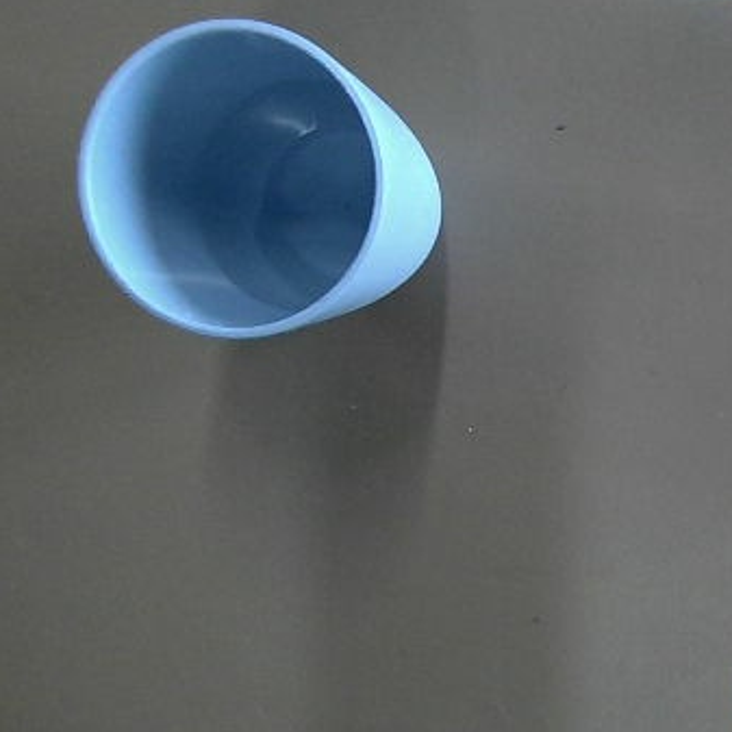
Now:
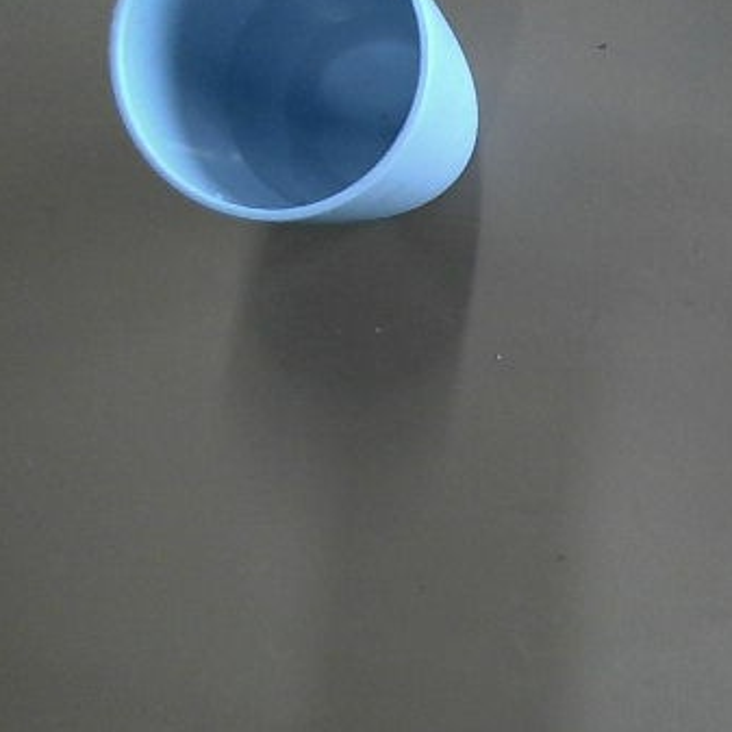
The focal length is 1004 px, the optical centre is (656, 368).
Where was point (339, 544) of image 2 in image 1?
[322, 613]
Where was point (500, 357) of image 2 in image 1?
[471, 430]
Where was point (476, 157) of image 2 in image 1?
[440, 240]
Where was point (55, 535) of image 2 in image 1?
[46, 612]
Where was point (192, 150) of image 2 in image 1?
[162, 264]
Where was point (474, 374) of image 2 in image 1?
[447, 447]
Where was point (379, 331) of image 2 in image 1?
[353, 408]
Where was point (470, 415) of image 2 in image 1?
[444, 487]
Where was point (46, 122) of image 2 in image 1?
[23, 215]
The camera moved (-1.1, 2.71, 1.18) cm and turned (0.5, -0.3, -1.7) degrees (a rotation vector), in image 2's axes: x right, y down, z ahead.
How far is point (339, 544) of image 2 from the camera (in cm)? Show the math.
Match in image 1: (322, 613)
Lens distortion: small
With the camera's turn undone = (322, 613) rotated by (-0.5, 0.3, 1.7) degrees = (320, 612)
Shift in y = 612 − 544 = 68 px
Pixels from centre = 612 − 368 = 244 px
Depth = (focal length × move down − pixels from centre × move ahead) / shift = (1004 × 2.71 − 244 × 1.18) / 68 = (2720.84 − 287.92) / 68 = 2432.92 / 68 = 35.8 cm
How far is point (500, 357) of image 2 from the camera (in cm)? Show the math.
Match in image 1: (471, 430)
Lens distortion: small
With the camera's turn undone = (471, 430) rotated by (-0.5, 0.3, 1.7) degrees = (474, 433)
Shift in y = 433 − 357 = 76 px
Pixels from centre = 433 − 368 = 65 px
Depth = (focal length × move down − pixels from centre × move ahead) / shift = (1004 × 2.71 − 65 × 1.18) / 76 = (2720.84 − 76.7) / 76 = 2644.14 / 76 = 34.8 cm
